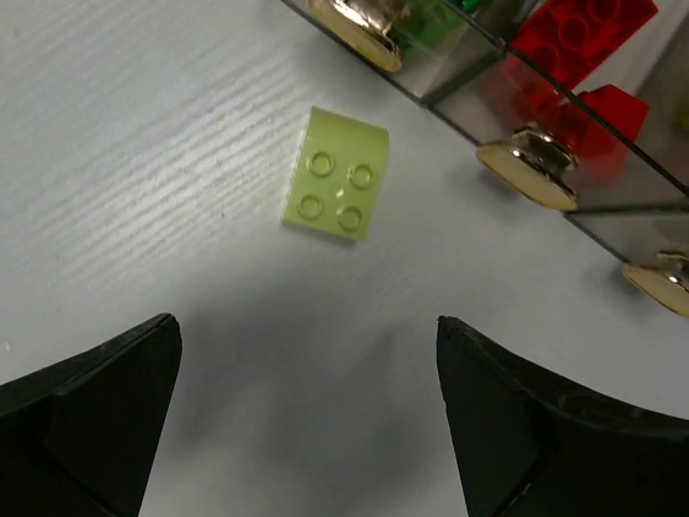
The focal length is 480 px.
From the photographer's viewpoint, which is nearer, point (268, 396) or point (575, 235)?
point (268, 396)

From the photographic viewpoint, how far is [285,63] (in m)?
0.19

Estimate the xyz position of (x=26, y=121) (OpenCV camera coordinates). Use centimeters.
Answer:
(-12.0, -5.1, 17.6)

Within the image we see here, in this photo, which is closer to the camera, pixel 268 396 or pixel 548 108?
pixel 548 108

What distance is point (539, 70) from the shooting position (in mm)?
140

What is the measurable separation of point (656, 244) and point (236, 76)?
0.18m

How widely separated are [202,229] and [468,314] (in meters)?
0.12

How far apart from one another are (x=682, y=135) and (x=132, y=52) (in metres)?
0.21

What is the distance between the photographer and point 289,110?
194mm

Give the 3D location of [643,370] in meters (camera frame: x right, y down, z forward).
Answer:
(0.143, 0.054, 0.233)

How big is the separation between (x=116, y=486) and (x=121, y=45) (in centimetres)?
15.7

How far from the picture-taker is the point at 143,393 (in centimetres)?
11.7

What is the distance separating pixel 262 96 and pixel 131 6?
0.06 meters

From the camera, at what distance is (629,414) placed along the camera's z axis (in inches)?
2.98

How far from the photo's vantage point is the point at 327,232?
7.13 inches

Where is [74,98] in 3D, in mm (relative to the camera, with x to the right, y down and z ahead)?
(-103, -61, 178)

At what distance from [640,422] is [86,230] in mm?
185

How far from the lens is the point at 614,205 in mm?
184

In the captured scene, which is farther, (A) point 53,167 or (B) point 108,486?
(A) point 53,167

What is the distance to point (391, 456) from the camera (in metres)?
0.21

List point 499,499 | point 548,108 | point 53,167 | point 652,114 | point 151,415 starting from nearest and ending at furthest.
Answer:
point 499,499 < point 151,415 < point 548,108 < point 53,167 < point 652,114

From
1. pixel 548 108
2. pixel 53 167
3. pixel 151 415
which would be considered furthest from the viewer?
pixel 53 167

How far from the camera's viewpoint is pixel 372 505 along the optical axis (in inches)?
8.33
